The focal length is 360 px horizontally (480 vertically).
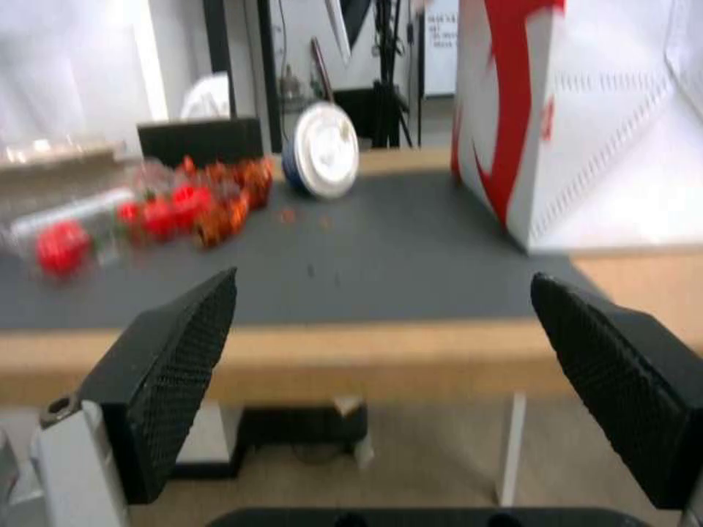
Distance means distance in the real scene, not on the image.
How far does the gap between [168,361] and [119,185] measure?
48.3 centimetres

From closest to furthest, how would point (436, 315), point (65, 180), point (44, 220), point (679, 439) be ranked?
point (679, 439), point (436, 315), point (44, 220), point (65, 180)

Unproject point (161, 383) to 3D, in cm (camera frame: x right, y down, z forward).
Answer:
(-4.1, 1.9, 7.6)

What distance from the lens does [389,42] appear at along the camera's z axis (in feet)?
6.497

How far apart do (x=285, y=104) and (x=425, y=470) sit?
4.664 feet

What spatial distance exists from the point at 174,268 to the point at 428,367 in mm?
238

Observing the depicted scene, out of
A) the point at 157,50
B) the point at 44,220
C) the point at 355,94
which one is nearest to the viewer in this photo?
the point at 44,220

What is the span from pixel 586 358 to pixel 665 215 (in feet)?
0.843

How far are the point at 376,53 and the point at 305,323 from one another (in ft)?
7.709

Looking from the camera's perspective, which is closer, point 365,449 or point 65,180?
point 65,180

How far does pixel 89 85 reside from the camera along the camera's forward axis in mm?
775

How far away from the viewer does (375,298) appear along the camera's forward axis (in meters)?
0.249

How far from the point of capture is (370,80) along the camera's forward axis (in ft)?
8.853

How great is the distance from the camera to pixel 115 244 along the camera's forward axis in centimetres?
34.2

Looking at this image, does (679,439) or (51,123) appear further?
(51,123)

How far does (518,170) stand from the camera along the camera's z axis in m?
0.295

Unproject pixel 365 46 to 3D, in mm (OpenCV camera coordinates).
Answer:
(93, -1221, 2632)

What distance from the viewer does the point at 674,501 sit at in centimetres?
7.2

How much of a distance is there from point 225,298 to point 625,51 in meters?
0.294

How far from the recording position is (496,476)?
1.089m

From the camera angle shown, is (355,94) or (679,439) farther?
(355,94)

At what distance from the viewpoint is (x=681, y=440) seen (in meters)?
0.068

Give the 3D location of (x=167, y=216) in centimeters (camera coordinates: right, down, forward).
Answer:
(-19.5, -3.9, 37.2)
